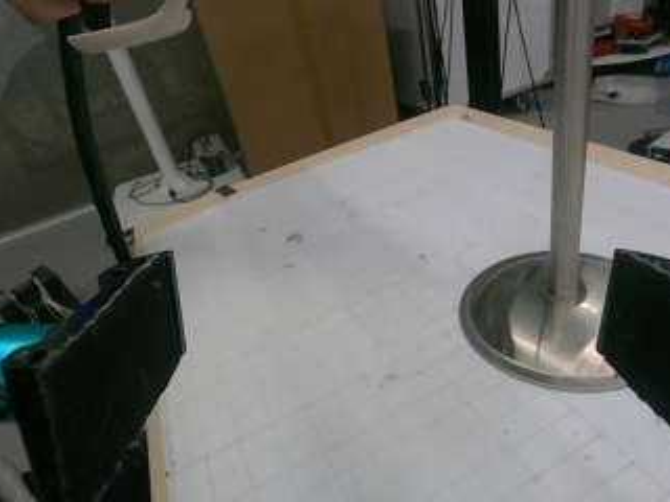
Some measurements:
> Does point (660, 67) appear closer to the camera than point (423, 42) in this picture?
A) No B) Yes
A
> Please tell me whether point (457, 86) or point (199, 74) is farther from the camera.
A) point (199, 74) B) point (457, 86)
A
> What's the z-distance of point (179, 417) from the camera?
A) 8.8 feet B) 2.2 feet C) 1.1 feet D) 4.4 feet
C
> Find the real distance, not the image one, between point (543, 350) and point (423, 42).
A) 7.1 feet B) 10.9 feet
A
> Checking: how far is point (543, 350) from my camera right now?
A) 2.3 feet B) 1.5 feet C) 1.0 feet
C
